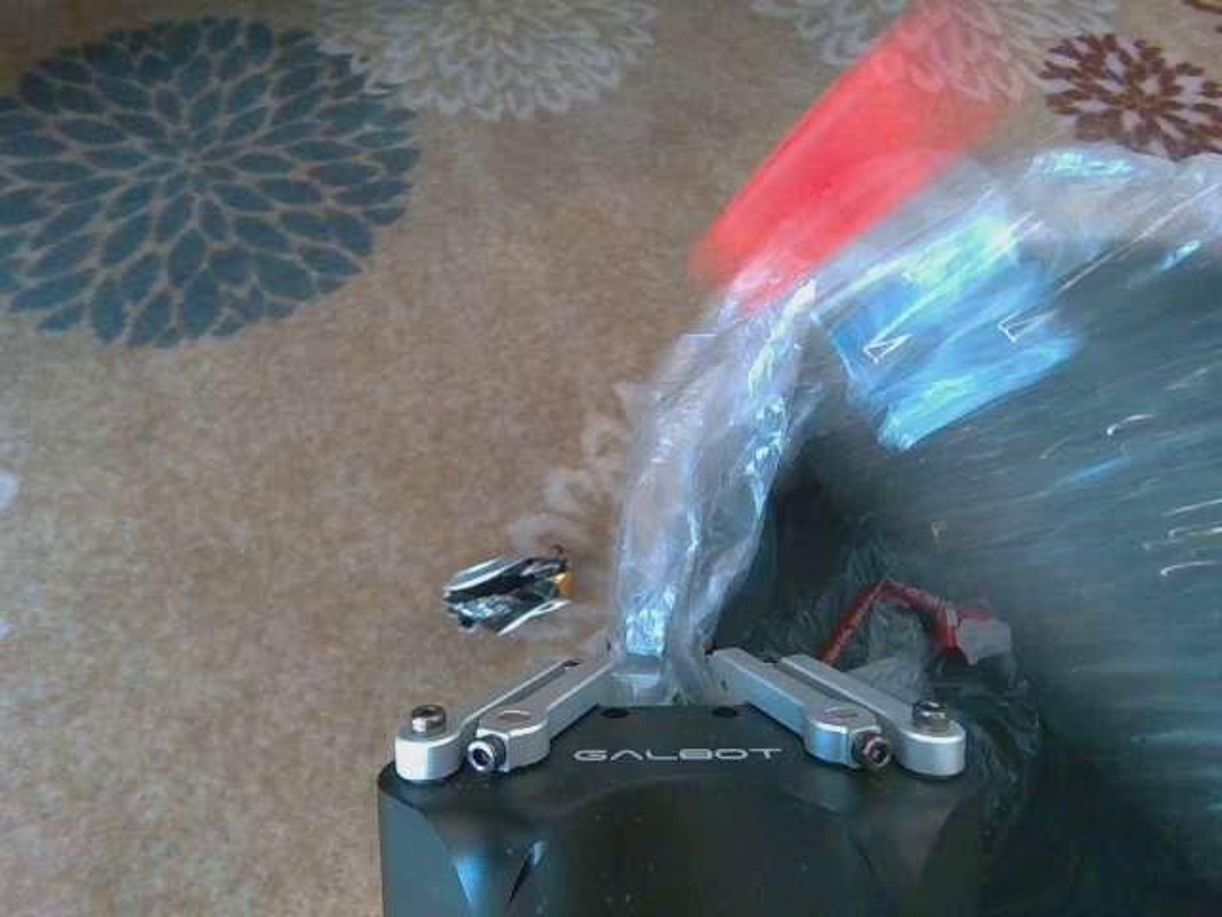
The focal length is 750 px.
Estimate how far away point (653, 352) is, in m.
0.594
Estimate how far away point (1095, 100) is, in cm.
78.0
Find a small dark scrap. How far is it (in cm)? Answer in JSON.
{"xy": [508, 589], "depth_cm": 44.7}
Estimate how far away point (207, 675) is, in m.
0.462
